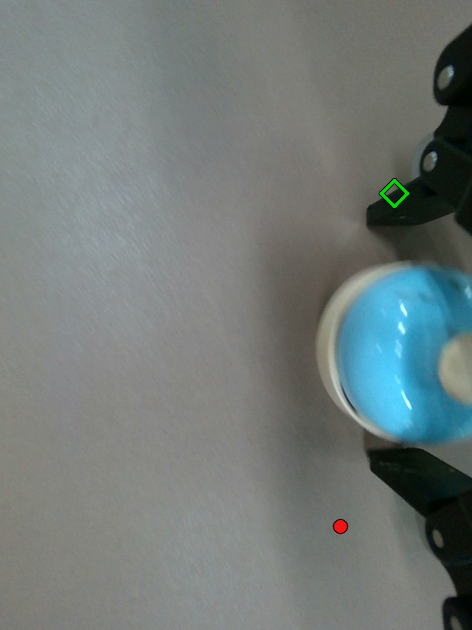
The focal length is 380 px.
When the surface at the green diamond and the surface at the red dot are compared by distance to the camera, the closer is the surface at the green diamond.
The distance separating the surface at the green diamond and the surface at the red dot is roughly 4.9in.
